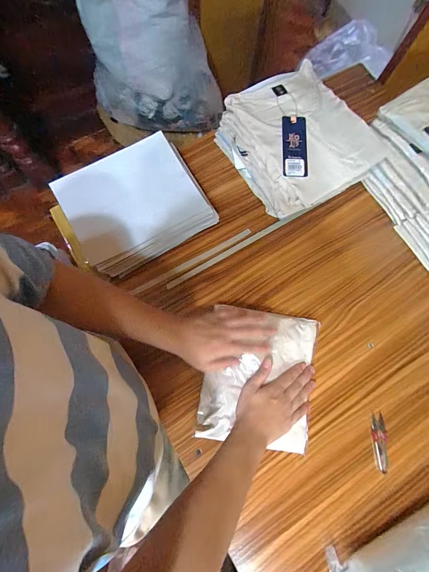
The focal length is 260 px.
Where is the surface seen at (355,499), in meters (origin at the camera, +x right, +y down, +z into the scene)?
(0.260, 0.394, 0.483)

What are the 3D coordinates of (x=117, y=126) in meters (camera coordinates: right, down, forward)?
(-0.484, -0.792, 1.300)

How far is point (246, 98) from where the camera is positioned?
0.494 metres

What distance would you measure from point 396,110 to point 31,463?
2.382 feet

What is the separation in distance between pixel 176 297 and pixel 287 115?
1.360 feet

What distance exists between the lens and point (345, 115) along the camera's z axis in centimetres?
50.5

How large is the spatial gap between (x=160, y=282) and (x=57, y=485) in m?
0.394

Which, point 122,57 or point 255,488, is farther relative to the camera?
point 122,57

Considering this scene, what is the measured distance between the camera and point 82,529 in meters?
0.206

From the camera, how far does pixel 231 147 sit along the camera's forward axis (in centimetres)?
59.5

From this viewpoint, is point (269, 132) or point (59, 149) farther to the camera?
point (59, 149)

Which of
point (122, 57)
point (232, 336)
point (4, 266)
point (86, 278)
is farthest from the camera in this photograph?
point (122, 57)

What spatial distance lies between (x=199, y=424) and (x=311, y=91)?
684 millimetres

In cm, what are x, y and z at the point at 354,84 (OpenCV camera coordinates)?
(37.0, -53.3, 69.2)

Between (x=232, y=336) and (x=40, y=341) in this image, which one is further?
(x=232, y=336)

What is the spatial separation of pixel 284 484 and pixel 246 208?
56.4 cm

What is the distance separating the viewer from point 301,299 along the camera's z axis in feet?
1.863

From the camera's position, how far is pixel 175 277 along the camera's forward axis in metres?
0.564

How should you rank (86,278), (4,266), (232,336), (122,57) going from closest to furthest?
(4,266) → (86,278) → (232,336) → (122,57)

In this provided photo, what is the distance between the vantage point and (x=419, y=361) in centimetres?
54.5

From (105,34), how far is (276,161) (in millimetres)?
1038

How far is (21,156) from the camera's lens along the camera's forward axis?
125.6 centimetres

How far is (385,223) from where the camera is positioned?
0.617 metres
